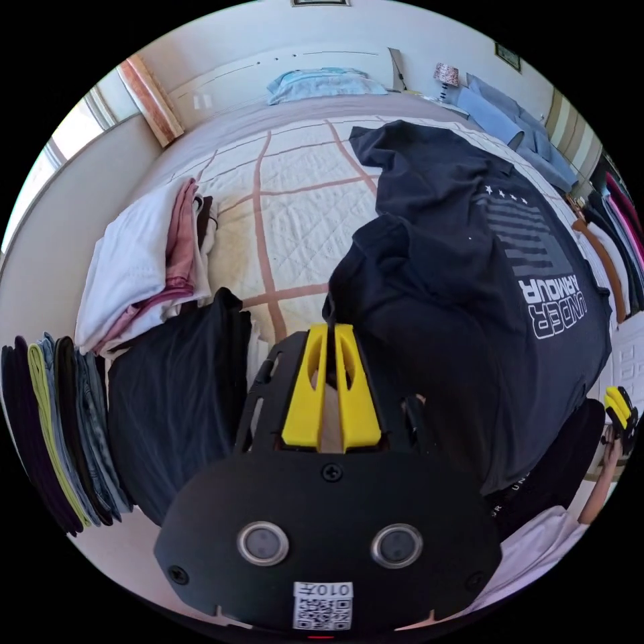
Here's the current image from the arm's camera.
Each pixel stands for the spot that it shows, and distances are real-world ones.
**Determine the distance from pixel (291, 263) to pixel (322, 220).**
7.9 cm

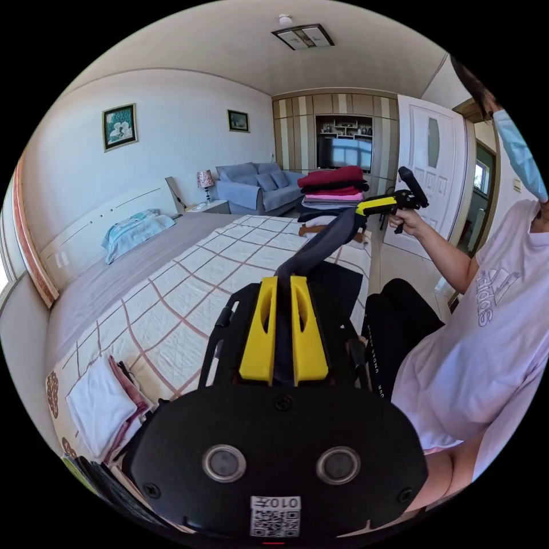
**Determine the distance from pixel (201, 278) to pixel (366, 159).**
397.8 cm

